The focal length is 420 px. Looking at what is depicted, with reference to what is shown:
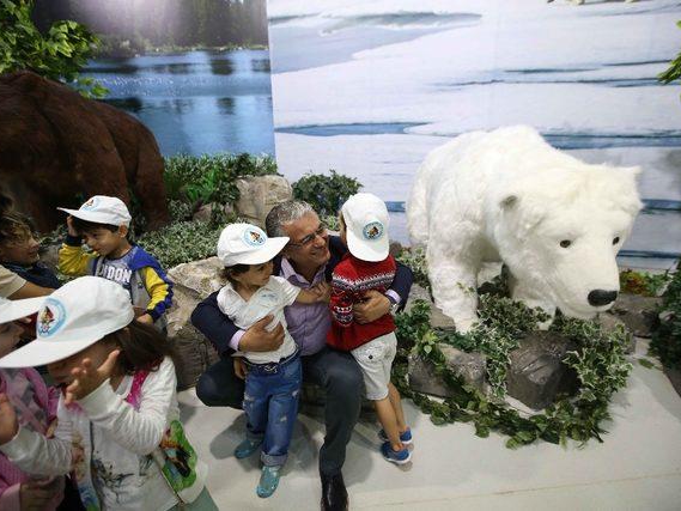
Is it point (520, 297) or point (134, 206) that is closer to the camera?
point (520, 297)

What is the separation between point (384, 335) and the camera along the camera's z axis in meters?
1.89

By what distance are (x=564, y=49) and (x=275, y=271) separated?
11.9 ft

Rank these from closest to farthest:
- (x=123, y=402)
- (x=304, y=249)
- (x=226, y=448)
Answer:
(x=123, y=402)
(x=304, y=249)
(x=226, y=448)

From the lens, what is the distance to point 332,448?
1.83 m

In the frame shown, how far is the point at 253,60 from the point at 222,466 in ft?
12.7

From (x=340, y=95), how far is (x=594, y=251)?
3.21m

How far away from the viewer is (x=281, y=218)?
169 cm

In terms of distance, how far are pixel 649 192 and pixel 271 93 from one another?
4004 mm

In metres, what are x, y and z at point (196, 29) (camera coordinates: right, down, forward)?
(-1.46, -2.30, 4.31)

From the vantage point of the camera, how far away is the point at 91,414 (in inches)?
40.6

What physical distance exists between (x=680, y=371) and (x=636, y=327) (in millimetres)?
477

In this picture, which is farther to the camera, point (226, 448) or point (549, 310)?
point (549, 310)

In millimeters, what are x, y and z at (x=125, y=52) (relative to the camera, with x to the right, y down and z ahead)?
(-2213, -2091, 4369)

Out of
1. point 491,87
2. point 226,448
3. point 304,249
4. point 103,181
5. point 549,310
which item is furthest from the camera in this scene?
point 491,87

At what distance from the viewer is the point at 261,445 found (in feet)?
7.07

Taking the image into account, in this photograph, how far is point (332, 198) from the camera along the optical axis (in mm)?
4283

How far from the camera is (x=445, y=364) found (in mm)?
2399

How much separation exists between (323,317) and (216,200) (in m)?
2.62

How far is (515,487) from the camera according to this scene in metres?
1.95

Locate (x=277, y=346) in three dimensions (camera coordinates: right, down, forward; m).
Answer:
(-0.26, 0.37, 1.71)

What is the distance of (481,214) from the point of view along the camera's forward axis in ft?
8.15

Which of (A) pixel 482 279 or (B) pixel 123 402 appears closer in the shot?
(B) pixel 123 402
